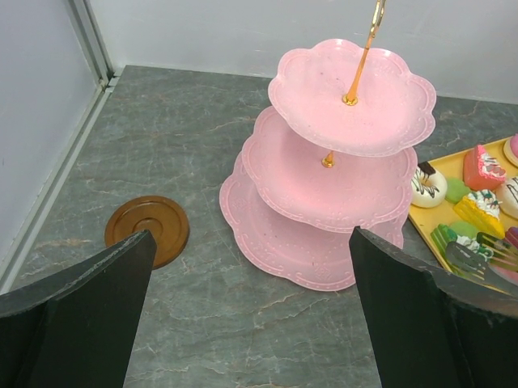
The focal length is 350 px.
- the tray at x=426, y=217 sideways distance from gripper: 9.7 inches to the right
- forward gap from the gripper tips along the gripper's axis to the pink three-tier scalloped stand at x=295, y=204: 6.0 inches
- end effector approach distance the tray at x=426, y=217: 8.4 inches
- lateral gap from the gripper to the pink three-tier scalloped stand at x=295, y=204: 1.7 inches to the right
